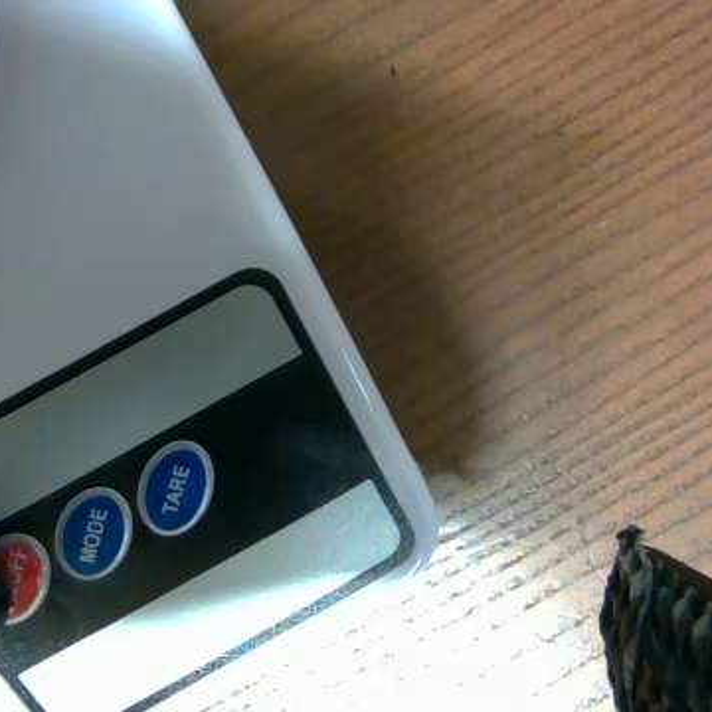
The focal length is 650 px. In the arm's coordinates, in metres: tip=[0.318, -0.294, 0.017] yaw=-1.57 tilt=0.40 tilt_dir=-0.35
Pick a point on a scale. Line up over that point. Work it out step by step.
Scale: pixel (88, 297)
Spot straight below the gripper: (295, 560)
Offset right in the picture ≈ -0.030 m
Offset up in the picture ≈ 0.042 m
Picture right, in the arm's axes = (cos(yaw), sin(yaw)) = (cos(-1.57), sin(-1.57)) = (0.001, -1.000)
Picture up, in the arm's axes = (-sin(yaw), cos(yaw)) = (1.000, 0.001)
Move = offset right * picture right + offset up * picture up = -0.030 * (0.001, -1.000) + 0.042 * (1.000, 0.001) = (0.042, 0.030) m
Goal = tip + move = (0.318, -0.294) + (0.042, 0.030) = (0.360, -0.264) m
Length of the move = sqrt(0.042^2 + 0.030^2) = 0.052 m
Lined up before the move (within 0.02 m)? 0.052 >= 0.02, so no
